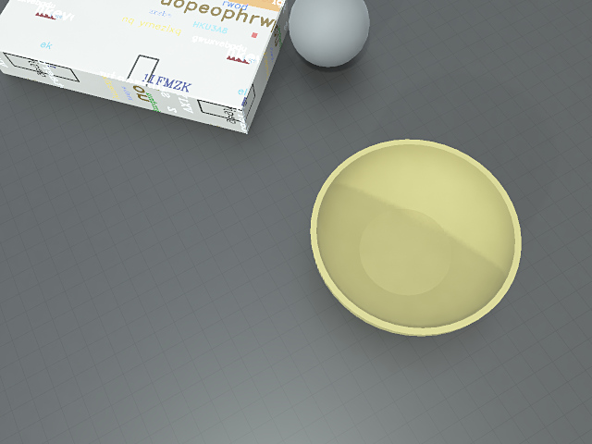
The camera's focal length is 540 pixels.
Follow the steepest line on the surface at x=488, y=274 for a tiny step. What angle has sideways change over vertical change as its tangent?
about 38 deg
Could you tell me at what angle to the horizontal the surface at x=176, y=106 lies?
about 90 deg
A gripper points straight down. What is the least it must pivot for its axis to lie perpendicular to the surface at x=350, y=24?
about 50 deg
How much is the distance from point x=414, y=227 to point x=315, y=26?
about 11.1 centimetres
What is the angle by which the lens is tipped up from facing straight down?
about 22 deg
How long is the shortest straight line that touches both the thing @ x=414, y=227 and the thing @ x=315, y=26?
about 6.0 centimetres
